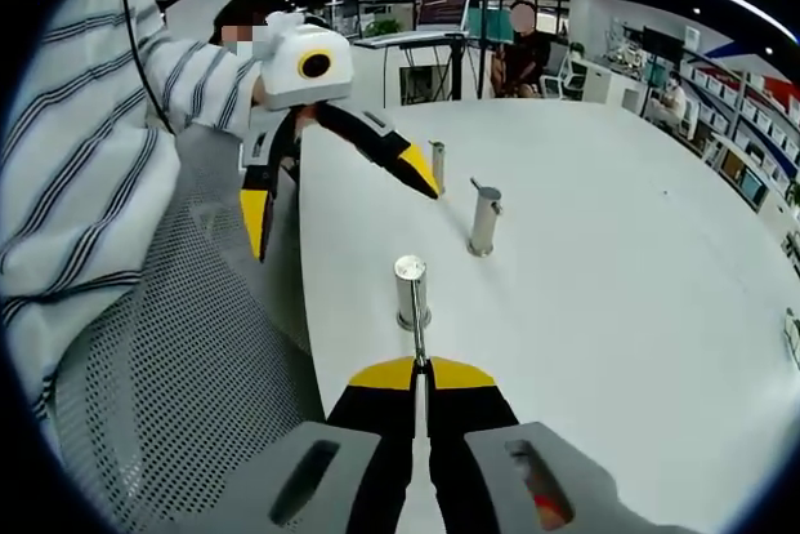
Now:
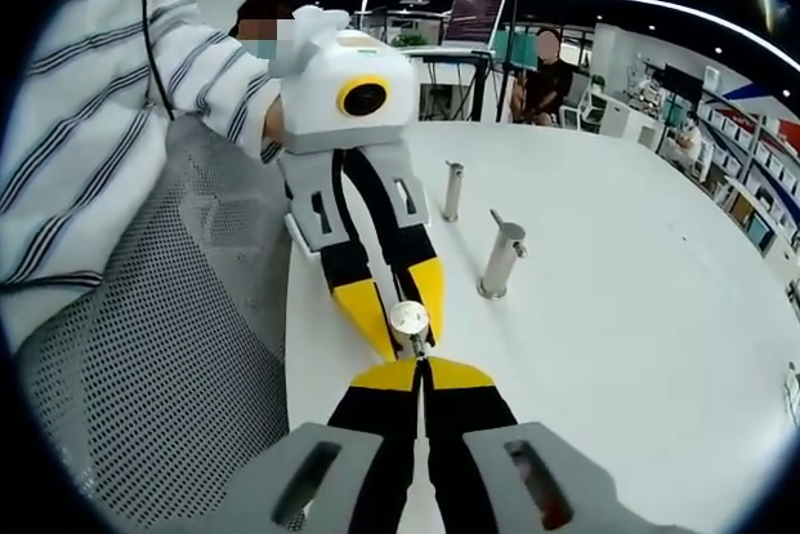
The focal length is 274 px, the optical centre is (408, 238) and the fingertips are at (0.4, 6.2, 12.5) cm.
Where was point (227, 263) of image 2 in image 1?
[243, 261]
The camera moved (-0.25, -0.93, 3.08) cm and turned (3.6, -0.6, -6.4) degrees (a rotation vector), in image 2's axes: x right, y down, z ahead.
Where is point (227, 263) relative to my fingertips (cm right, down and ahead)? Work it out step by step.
Same point in image 1: (243, 261)
Lens distortion: too large to triangulate
Estimated depth ≈ 20.3 cm
Right of the camera ≈ -16.0 cm
Down from the camera ≈ 2.2 cm
Offset = (right, down, depth) - fingertips = (-16.0, 2.2, 20.3) - (0.4, 6.2, 12.5) = (-16.4, -4.0, 7.8) cm
Would the fingertips close on that exact spot? no
